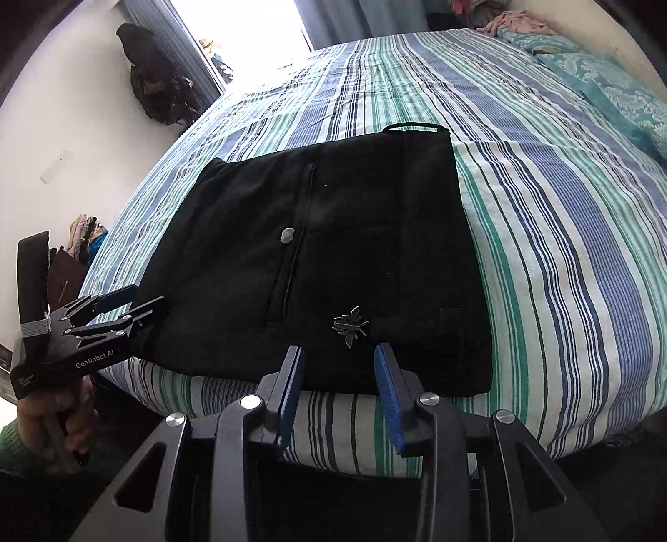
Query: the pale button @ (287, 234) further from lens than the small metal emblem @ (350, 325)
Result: yes
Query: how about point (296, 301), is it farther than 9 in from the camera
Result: no
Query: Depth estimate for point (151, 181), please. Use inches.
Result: 23 in
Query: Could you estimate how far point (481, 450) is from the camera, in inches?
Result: 2 in
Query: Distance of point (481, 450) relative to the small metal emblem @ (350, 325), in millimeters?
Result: 86 mm
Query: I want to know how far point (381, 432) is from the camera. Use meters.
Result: 0.13 m
